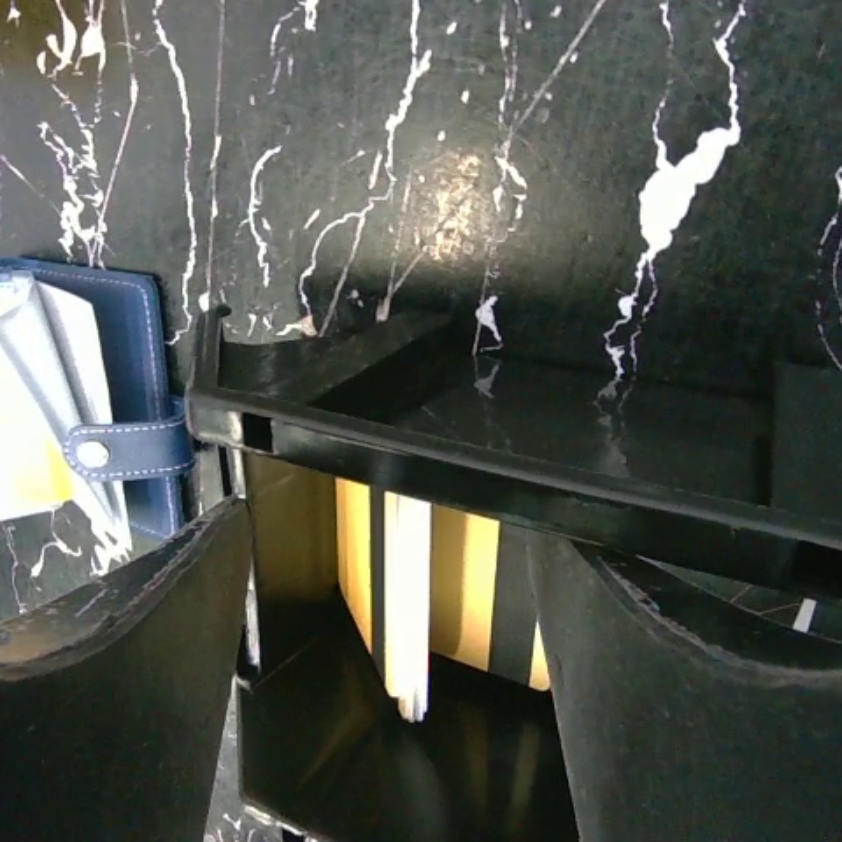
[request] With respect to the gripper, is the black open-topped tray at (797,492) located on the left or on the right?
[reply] right
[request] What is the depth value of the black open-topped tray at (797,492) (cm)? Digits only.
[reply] 10.0
